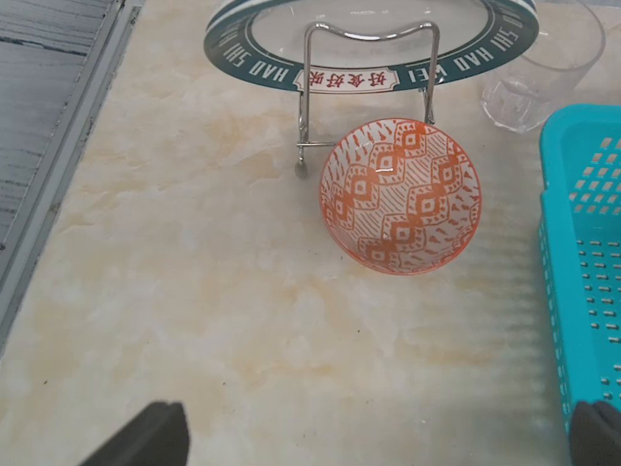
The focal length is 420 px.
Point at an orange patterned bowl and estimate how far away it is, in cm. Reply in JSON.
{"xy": [398, 187], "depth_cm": 34.4}
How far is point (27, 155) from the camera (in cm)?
38.6
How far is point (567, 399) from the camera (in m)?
0.244
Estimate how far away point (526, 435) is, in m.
0.281
